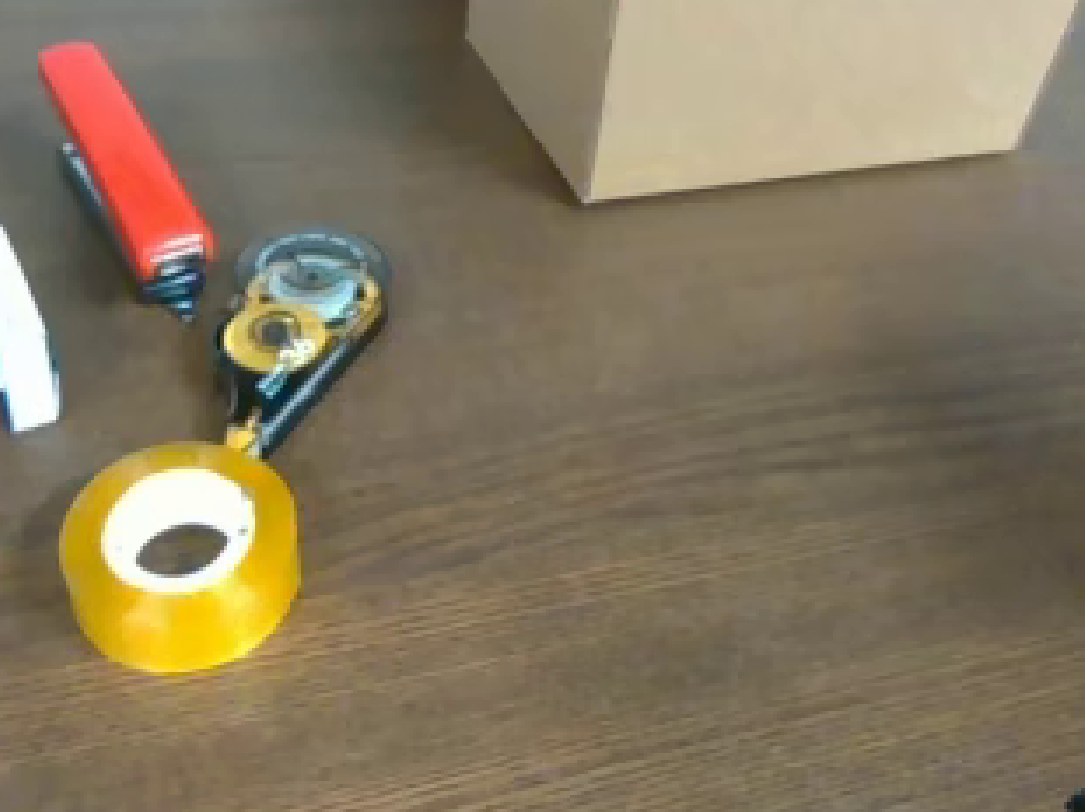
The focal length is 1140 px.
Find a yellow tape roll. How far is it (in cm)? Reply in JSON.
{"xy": [169, 621], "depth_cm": 25.0}
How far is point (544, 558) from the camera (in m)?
0.293
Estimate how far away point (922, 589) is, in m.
0.298
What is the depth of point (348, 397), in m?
0.328
